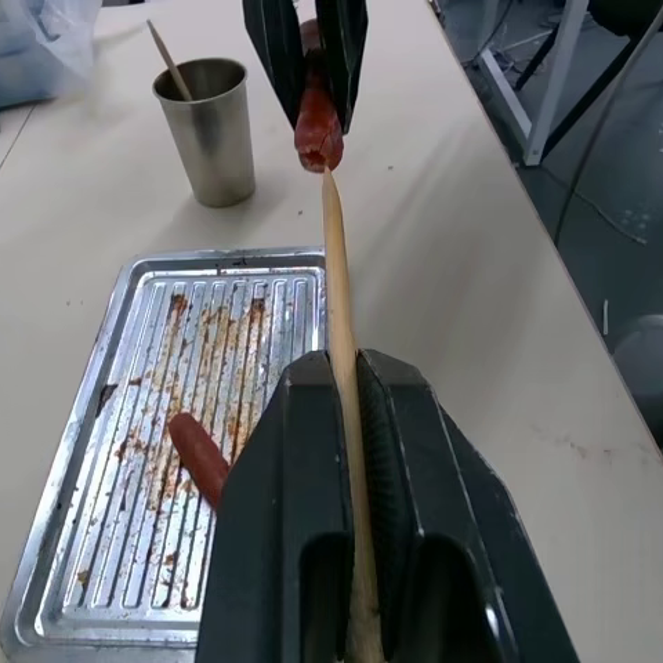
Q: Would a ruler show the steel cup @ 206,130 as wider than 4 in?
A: No.
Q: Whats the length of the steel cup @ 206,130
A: The overall length of the steel cup @ 206,130 works out to 4 in.
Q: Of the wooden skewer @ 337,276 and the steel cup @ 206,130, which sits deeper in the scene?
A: In this photo, of the wooden skewer @ 337,276 and the steel cup @ 206,130, the more distant one is the steel cup.
